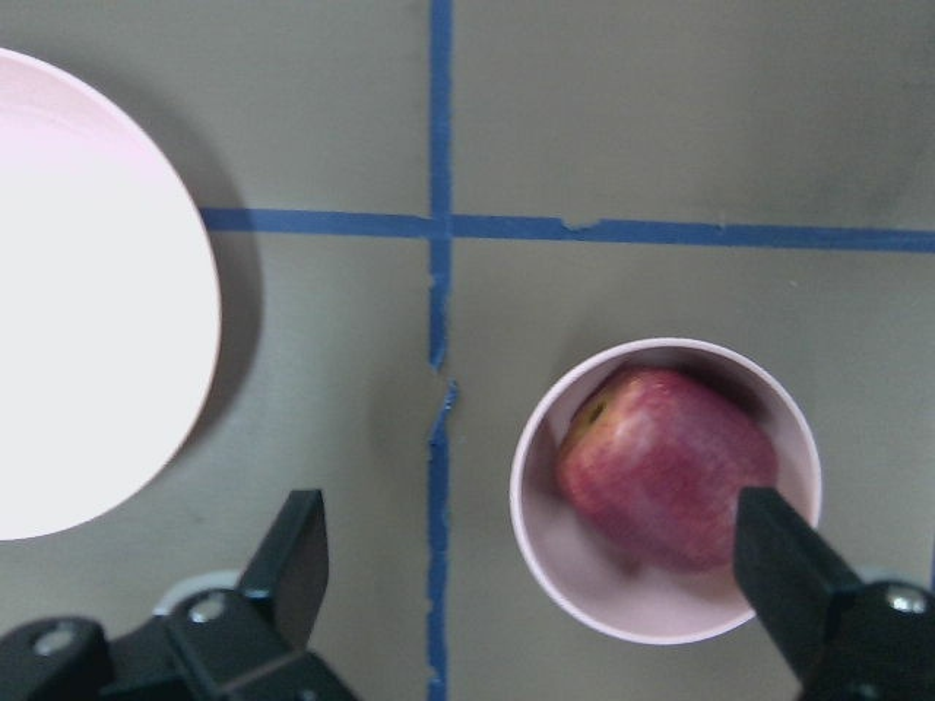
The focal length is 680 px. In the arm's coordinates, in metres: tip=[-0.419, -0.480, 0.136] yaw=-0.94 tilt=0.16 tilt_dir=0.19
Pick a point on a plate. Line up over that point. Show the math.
Plate: at (108, 273)
Where the gripper would land: (490, 412)
Offset right in the picture ~ -0.163 m
Offset up in the picture ~ 0.066 m
Picture right, in the arm's axes = (cos(yaw), sin(yaw)) = (cos(-0.94), sin(-0.94)) = (0.590, -0.808)
Picture up, in the arm's axes = (-sin(yaw), cos(yaw)) = (0.808, 0.590)
Move = offset right * picture right + offset up * picture up = -0.163 * (0.590, -0.808) + 0.066 * (0.808, 0.590) = (-0.043, 0.171) m
Target = tip + move = (-0.419, -0.480) + (-0.043, 0.171) = (-0.462, -0.309) m
Distance to move = sqrt((-0.043)**2 + 0.171**2) = 0.176 m
Lined up before moving (within 0.02 m)? 0.176 >= 0.02, so no
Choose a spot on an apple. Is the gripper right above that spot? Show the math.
Apple: at (661, 453)
Where the gripper would land: (490, 412)
Offset right in the picture ~ 0.062 m
Offset up in the picture ~ -0.008 m
Picture right, in the arm's axes = (cos(yaw), sin(yaw)) = (cos(-0.94), sin(-0.94)) = (0.590, -0.808)
Picture up, in the arm's axes = (-sin(yaw), cos(yaw)) = (0.808, 0.590)
Move = offset right * picture right + offset up * picture up = 0.062 * (0.590, -0.808) + (-0.008) * (0.808, 0.590) = (0.030, -0.055) m
Target = tip + move = (-0.419, -0.480) + (0.030, -0.055) = (-0.389, -0.535) m
Distance to move = sqrt(0.030**2 + (-0.055)**2) = 0.063 m
Lined up (within 0.02 m)? 0.063 >= 0.02, so no
